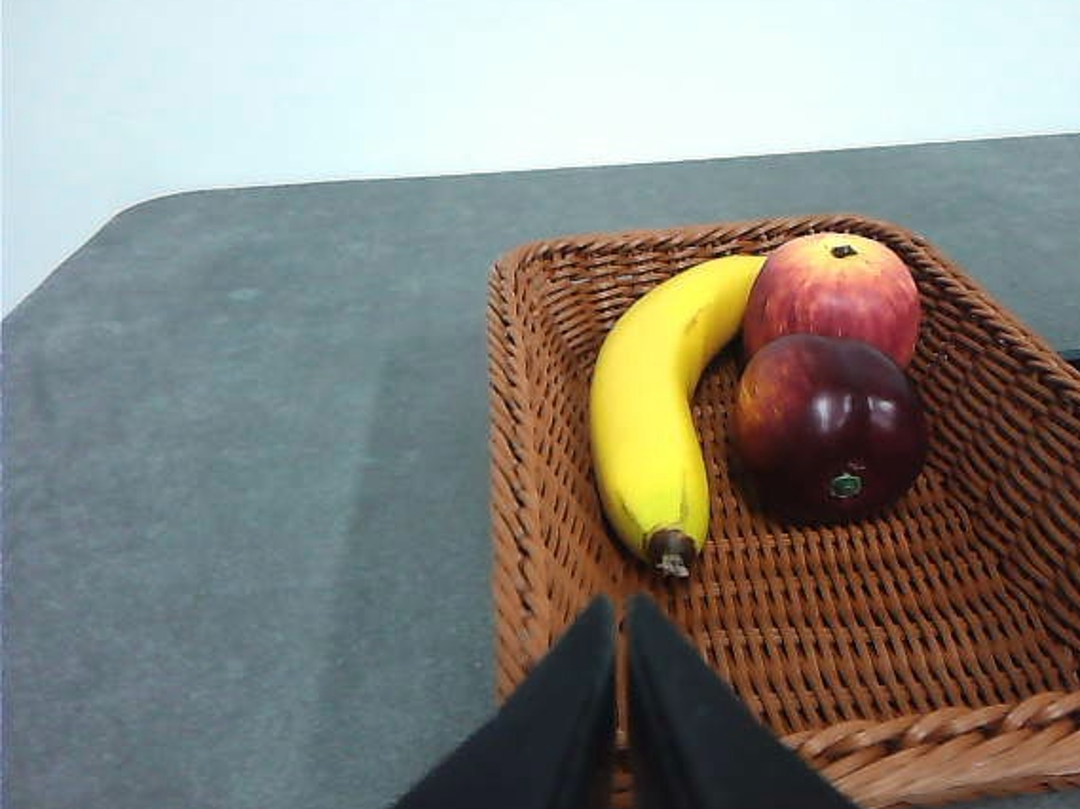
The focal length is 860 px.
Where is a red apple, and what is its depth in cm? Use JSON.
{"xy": [830, 297], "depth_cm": 33.8}
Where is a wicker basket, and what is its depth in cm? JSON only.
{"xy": [1006, 718], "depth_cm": 18.4}
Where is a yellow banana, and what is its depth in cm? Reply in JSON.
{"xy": [655, 401], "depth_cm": 31.0}
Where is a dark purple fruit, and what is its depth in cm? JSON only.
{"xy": [830, 426], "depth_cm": 28.3}
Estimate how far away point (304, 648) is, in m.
0.285
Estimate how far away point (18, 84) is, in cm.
64.7
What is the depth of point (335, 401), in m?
0.420
